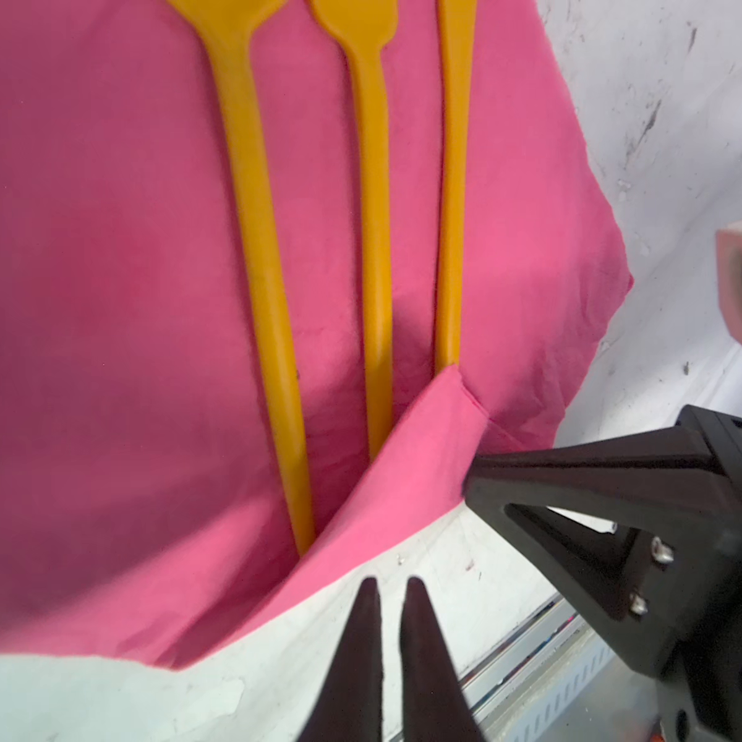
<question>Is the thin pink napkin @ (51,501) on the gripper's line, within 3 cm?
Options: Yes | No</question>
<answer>No</answer>
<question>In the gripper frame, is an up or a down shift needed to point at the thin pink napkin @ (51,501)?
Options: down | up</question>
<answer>up</answer>
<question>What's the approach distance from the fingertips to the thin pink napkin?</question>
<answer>0.5 cm.</answer>
